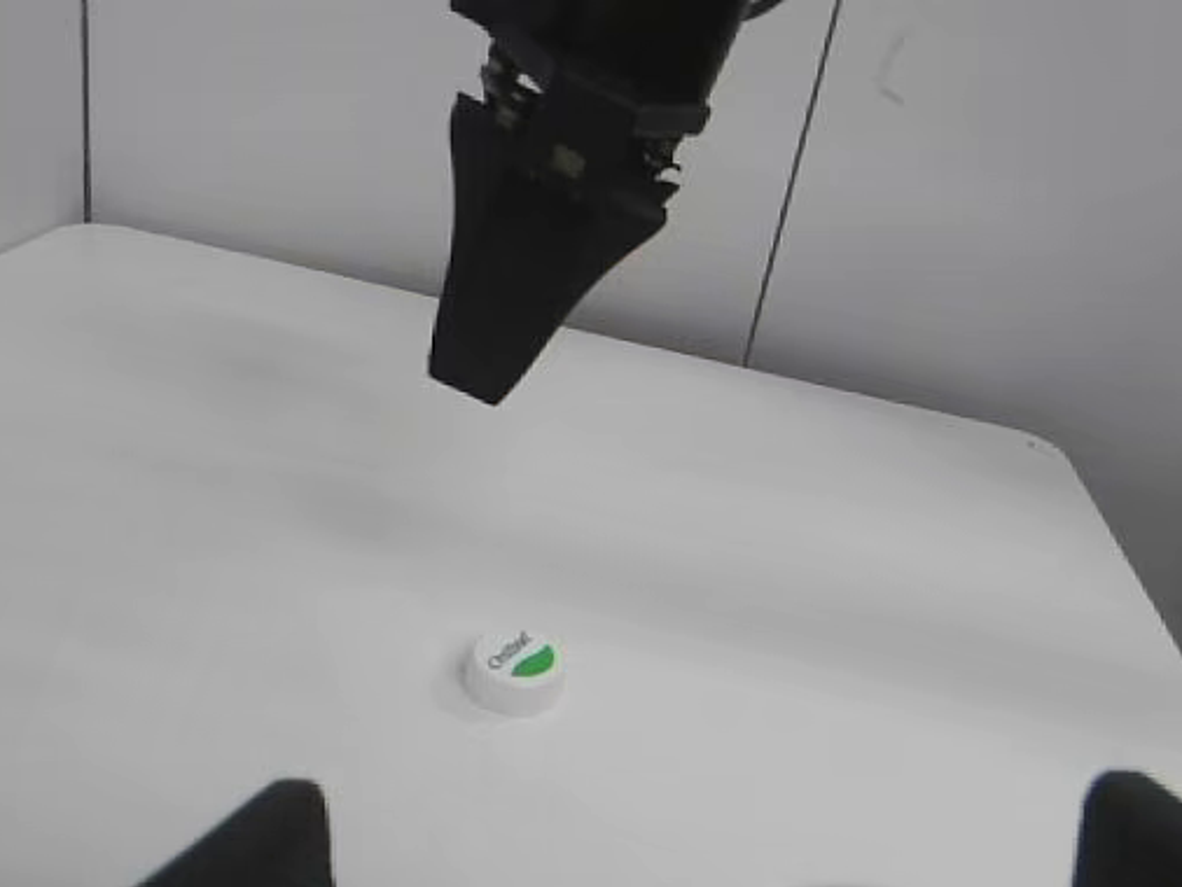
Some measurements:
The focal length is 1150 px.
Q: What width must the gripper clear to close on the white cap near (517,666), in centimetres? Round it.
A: I'd estimate 3 cm.
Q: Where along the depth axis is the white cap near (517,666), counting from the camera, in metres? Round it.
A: 0.38 m, roughly.
